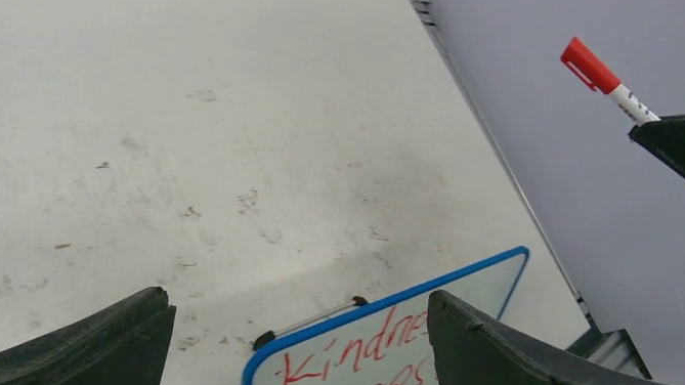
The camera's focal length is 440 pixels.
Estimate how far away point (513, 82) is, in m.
0.82
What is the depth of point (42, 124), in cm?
41.8
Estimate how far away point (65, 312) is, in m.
0.37
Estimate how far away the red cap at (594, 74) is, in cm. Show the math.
Physical span ≈ 3.9 cm
Opposite edges: (567, 47), (610, 90)
Span in the image = √((610 - 567)² + (90 - 47)²) = 61 px
Depth = focal length × physical span / span in the image = 440 × 3.9 / 61 = 28.1 cm
